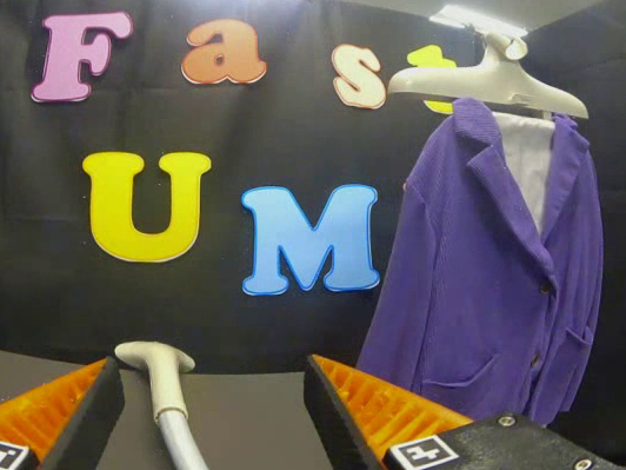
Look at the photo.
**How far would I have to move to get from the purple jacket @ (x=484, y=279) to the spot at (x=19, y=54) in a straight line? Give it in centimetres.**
A string stretched from the purple jacket @ (x=484, y=279) to the spot at (x=19, y=54) would measure 114.1 centimetres.

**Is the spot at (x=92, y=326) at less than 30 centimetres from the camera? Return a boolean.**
False

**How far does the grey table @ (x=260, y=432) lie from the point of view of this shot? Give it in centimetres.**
The camera's distance to the grey table @ (x=260, y=432) comes out to 36.9 centimetres.

